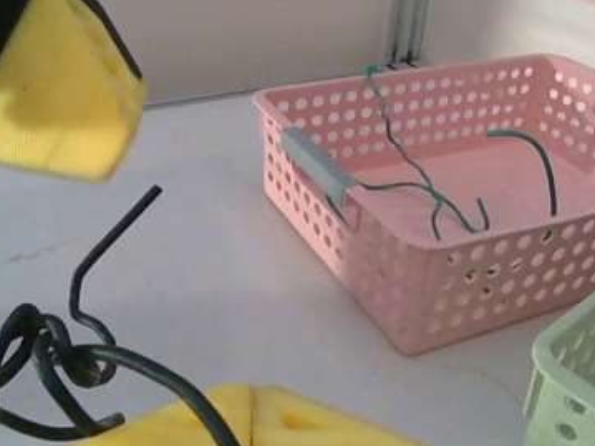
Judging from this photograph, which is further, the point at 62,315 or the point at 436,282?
the point at 62,315

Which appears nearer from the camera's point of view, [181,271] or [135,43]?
[181,271]

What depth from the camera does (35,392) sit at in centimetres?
32.6

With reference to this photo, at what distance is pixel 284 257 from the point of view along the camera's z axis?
438 millimetres

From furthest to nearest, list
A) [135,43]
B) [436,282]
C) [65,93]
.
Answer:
[135,43] > [436,282] > [65,93]

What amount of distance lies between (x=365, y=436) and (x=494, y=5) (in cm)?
73.2

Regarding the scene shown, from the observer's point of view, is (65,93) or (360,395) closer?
(65,93)

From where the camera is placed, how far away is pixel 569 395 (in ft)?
0.802

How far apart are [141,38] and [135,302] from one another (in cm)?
39.7

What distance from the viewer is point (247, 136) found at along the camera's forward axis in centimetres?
58.8

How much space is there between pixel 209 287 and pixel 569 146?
1.130 ft

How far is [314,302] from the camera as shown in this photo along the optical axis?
1.319ft

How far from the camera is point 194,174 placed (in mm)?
523

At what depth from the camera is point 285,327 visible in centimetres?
38.2

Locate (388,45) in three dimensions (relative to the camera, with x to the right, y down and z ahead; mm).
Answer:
(118, -232, 848)

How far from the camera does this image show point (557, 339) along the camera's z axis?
0.269m

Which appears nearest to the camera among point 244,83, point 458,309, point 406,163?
point 458,309

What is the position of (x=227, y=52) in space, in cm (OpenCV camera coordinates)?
(-8.2, -20.0, 75.1)

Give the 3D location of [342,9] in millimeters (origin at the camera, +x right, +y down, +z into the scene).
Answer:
(55, -264, 796)

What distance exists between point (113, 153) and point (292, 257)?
290mm

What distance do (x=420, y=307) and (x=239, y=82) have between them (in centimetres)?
50.4

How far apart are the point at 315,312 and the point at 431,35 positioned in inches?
21.40

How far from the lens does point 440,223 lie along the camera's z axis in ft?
1.574
